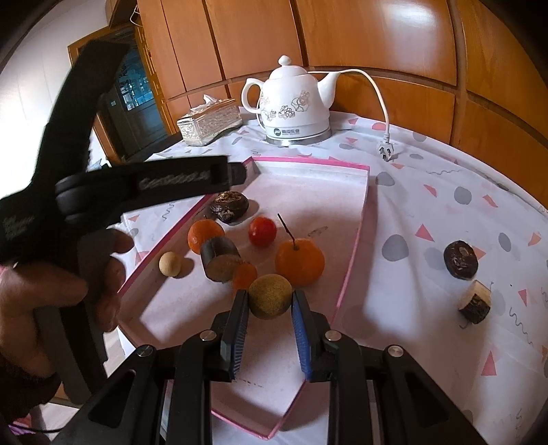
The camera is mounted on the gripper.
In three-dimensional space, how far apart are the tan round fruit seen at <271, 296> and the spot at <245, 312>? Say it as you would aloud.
Seventeen millimetres.
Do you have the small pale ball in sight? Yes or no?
Yes.
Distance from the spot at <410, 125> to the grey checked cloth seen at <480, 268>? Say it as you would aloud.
Grey checked cloth not found.
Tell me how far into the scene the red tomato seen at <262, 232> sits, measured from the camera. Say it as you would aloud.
Two hundred eight millimetres.
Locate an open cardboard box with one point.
No open cardboard box in view.
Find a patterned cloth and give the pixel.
<428, 219>
